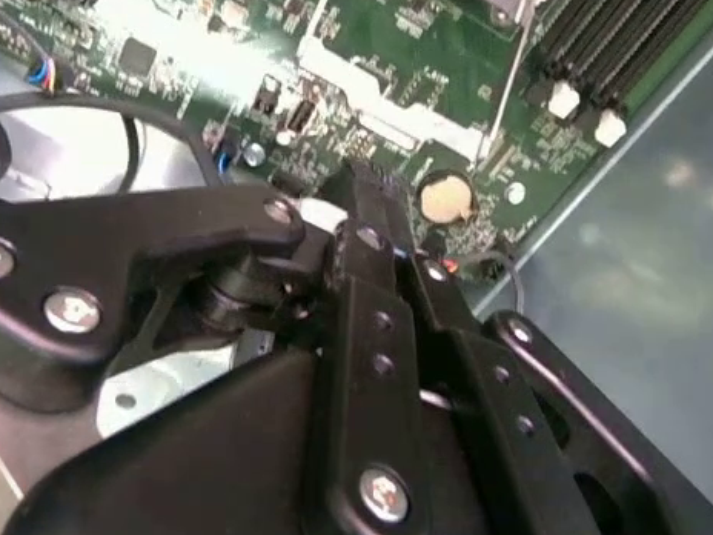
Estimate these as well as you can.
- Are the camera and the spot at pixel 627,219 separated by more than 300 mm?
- No
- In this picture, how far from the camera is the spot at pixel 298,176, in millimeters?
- I'd estimate 231 mm.
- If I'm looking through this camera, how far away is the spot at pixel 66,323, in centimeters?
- Roughly 6.5 cm.
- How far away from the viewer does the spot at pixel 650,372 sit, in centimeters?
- I'd say 27.7 cm.
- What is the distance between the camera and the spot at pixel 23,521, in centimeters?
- Around 5.2 cm.
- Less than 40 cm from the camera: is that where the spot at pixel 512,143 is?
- Yes
